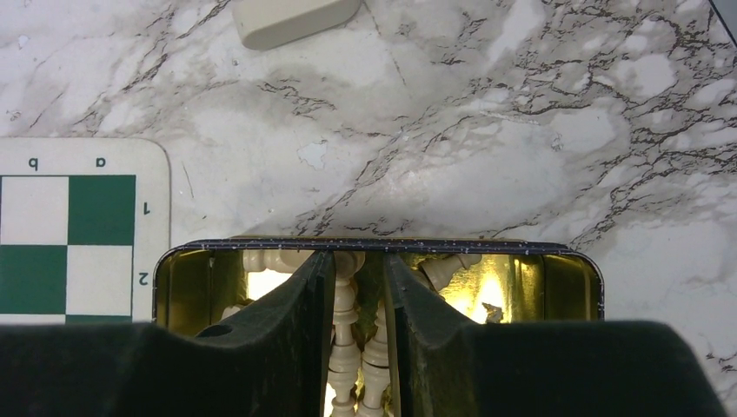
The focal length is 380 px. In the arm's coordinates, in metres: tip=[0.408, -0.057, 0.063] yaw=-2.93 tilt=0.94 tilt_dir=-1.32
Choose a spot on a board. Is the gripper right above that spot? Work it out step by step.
Board: at (82, 184)
Going straight down, the gripper lands at: (360, 256)
Offset right in the picture ≈ -0.151 m
Offset up in the picture ≈ 0.036 m
Picture right, in the arm's axes = (cos(yaw), sin(yaw)) = (cos(-2.93), sin(-2.93)) = (-0.978, -0.210)
Picture up, in the arm's axes = (-sin(yaw), cos(yaw)) = (0.210, -0.978)
Move = offset right × picture right + offset up × picture up = -0.151 × (-0.978, -0.210) + 0.036 × (0.210, -0.978) = (0.155, -0.003) m
New position = tip + move = (0.408, -0.057) + (0.155, -0.003) = (0.563, -0.060) m
Length of the move = √(0.155² + (-0.003)²) = 0.155 m
Lined up (within 0.02 m)? 0.155 ≥ 0.02, so no
